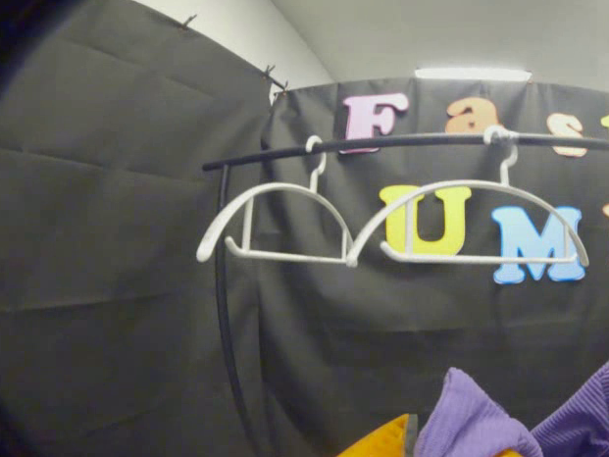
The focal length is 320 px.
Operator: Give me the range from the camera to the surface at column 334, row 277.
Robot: 1077 millimetres
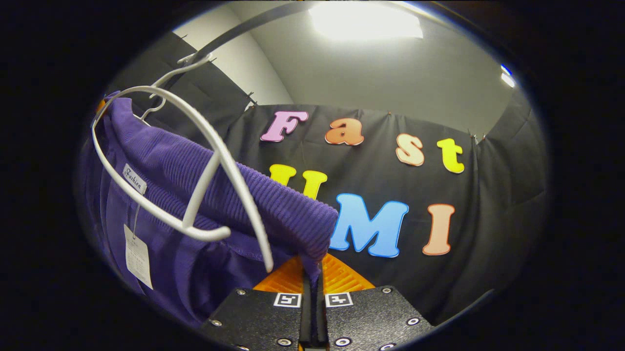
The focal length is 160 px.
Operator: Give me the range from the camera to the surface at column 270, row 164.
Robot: 877 millimetres
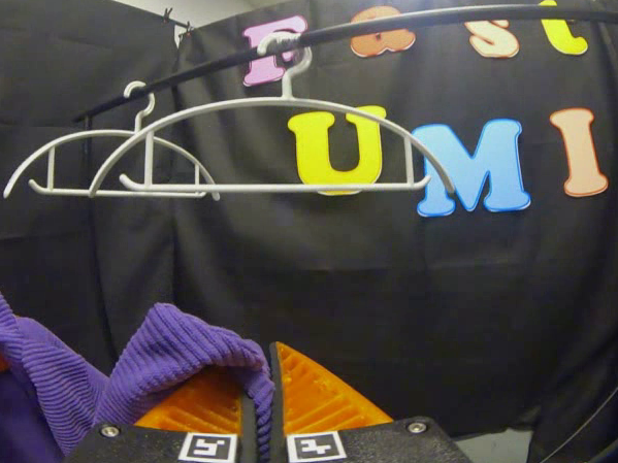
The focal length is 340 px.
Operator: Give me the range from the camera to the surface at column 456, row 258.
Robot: 887 millimetres
